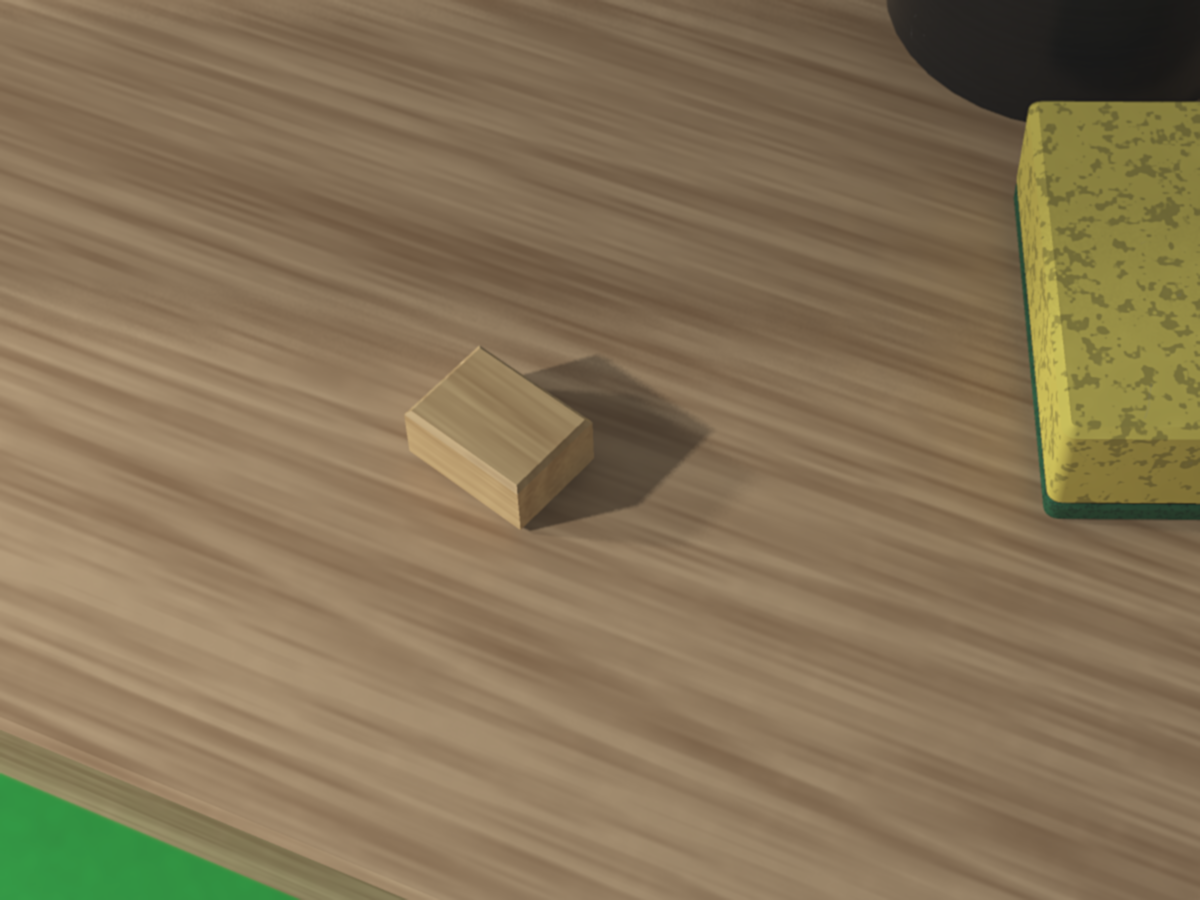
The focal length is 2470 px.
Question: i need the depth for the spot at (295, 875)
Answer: 546 mm

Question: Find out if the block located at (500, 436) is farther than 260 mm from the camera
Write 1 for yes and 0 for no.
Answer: 1

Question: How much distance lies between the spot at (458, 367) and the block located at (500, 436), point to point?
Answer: 23 mm

